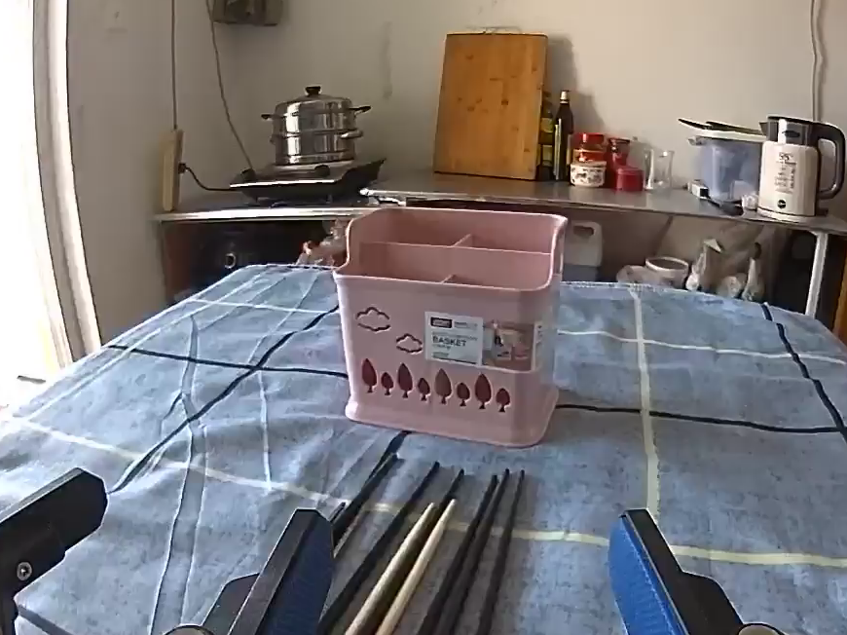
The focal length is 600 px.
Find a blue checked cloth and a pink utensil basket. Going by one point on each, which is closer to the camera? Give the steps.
Blue checked cloth: at (721, 416), depth ≈ 42.2 cm
Pink utensil basket: at (446, 293), depth ≈ 36.9 cm
Compare the depths: 36.9 < 42.2
Closer to the camera: pink utensil basket
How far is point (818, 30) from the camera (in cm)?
131.0
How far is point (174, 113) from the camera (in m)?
1.455
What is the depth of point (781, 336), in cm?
57.3
